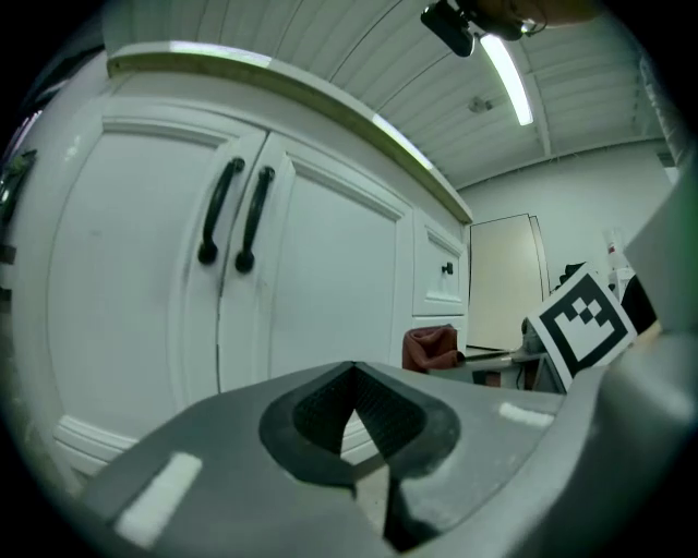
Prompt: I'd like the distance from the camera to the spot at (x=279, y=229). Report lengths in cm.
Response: Estimated at 17.1 cm.

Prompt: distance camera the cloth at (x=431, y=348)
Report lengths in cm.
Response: 15.9 cm.

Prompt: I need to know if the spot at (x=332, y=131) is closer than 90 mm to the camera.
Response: no

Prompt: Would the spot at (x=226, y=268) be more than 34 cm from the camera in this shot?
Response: no

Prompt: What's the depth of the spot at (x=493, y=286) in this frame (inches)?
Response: That's 66.8 in.

